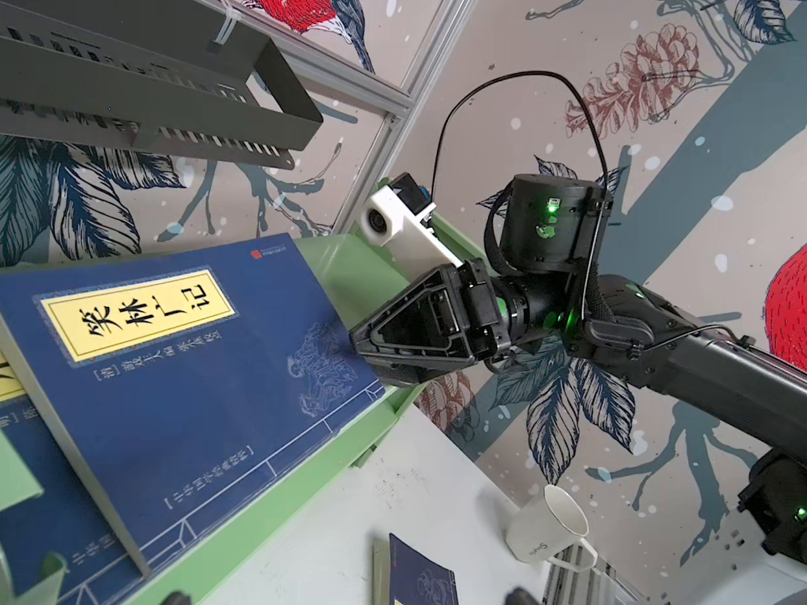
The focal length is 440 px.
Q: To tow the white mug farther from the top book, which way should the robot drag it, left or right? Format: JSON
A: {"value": "right"}
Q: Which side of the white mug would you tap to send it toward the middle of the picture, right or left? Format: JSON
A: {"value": "right"}
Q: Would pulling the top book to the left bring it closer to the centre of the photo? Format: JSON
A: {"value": "no"}
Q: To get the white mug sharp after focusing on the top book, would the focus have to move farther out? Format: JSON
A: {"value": "yes"}
